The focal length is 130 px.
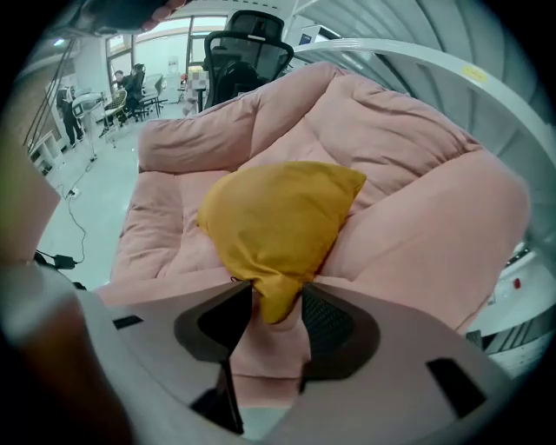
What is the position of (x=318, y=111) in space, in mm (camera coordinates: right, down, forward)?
(108, -304, 296)

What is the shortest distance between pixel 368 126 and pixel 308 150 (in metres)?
0.160

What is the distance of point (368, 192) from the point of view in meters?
0.201

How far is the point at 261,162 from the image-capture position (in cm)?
40.1

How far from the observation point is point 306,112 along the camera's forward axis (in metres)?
0.337

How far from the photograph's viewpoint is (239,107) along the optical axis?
32.5 cm

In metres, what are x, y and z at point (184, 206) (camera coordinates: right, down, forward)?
(-0.299, -0.043, 0.356)

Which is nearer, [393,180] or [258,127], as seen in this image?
[393,180]

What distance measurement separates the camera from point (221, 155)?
38.1cm

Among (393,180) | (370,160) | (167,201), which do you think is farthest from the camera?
(167,201)

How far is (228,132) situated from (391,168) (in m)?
0.433

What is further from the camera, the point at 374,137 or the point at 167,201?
the point at 167,201

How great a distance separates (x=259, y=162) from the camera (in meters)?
0.404

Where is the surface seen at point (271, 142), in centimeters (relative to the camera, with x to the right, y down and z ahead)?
(-2.8, -25.5, 39.5)

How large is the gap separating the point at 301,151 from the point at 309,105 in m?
0.169

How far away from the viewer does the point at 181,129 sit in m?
0.293

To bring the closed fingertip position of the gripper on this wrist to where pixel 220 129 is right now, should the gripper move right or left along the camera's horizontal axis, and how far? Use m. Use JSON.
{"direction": "left", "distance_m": 0.177}

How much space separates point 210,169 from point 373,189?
473 millimetres

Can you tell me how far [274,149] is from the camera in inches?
15.18

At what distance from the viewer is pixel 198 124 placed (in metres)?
0.309

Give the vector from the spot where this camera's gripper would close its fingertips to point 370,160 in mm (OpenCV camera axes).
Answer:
(176, -164, 95)

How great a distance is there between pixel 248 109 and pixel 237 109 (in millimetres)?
36

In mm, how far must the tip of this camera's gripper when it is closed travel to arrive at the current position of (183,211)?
391

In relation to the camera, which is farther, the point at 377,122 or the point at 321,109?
the point at 321,109

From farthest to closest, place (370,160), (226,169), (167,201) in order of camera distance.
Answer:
(226,169) > (167,201) > (370,160)

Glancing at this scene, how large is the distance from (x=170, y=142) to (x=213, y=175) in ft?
0.578
